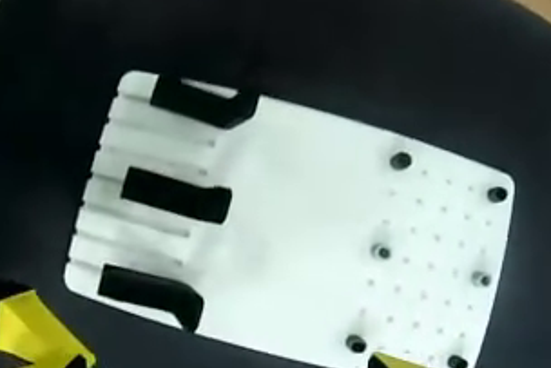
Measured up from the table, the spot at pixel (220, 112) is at 0.9 inches.
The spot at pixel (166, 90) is 1.1 inches above the table.
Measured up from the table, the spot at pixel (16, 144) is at 0.0 inches.
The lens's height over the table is 9.7 inches.
